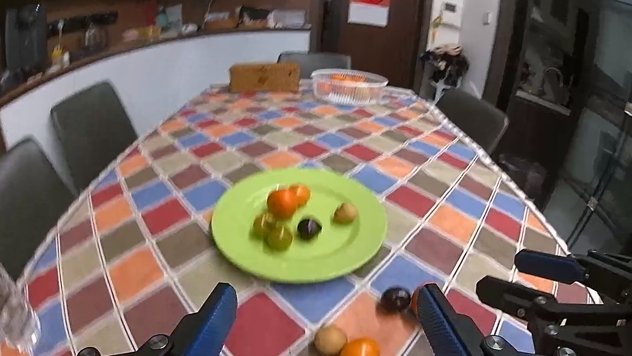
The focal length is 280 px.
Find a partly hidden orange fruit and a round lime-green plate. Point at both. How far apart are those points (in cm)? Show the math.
Partly hidden orange fruit: at (301, 190), depth ≈ 37.2 cm
Round lime-green plate: at (343, 247), depth ≈ 31.9 cm
Offset across the image ≈ 8.9 cm
Depth offset = 37.2 − 31.9 = 5.3 cm
Straight-line distance = √(offset across the image² + depth offset²) = √(8.9² + 5.3²) = 10.4 cm
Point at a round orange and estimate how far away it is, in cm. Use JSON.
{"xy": [361, 353], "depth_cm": 19.9}
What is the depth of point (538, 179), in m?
1.811
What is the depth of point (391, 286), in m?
0.289
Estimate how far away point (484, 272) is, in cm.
31.0
